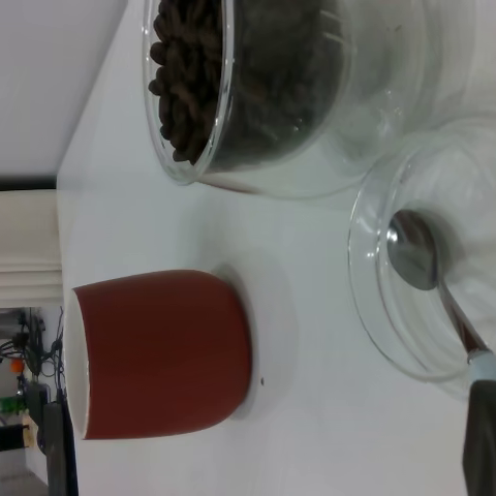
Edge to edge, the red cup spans 11.0 centimeters.
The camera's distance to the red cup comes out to 31.7 centimeters.
